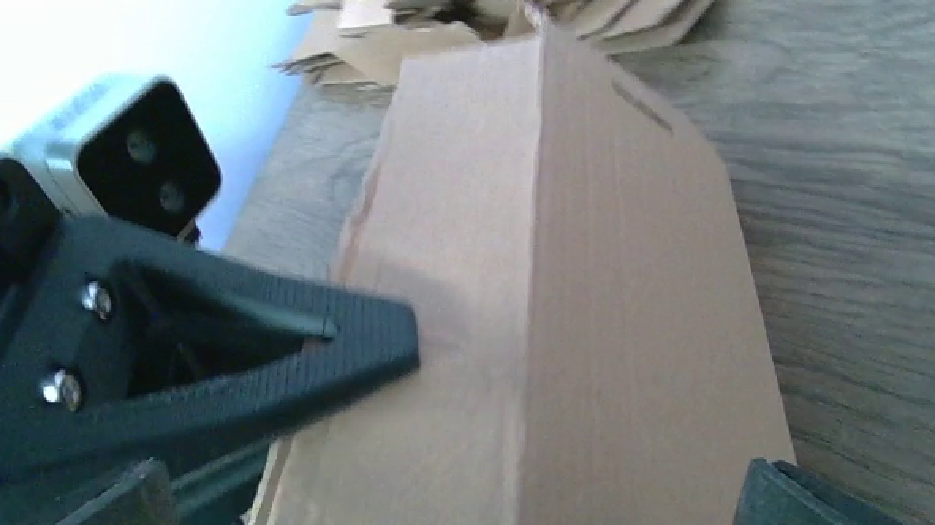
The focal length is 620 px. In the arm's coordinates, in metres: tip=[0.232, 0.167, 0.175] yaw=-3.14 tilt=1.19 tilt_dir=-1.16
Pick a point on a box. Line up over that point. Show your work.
Box: at (532, 495)
Spot straight below the gripper: (495, 506)
Error right in the picture ≈ 0.003 m
Error up in the picture ≈ 0.002 m
Picture right, in the arm's axes = (cos(yaw), sin(yaw)) = (cos(-3.14), sin(-3.14)) = (-1.000, -0.002)
Picture up, in the arm's axes = (-sin(yaw), cos(yaw)) = (0.002, -1.000)
Move = error right × picture right + error up × picture up = 0.003 × (-1.000, -0.002) + 0.002 × (0.002, -1.000) = (-0.003, -0.002) m
Target = tip + move = (0.232, 0.167) + (-0.003, -0.002) = (0.229, 0.165) m
Distance to move = √((-0.003)² + (-0.002)²) = 0.004 m
Lined up to begin with (within 0.02 m)? 0.004 < 0.02, so yes
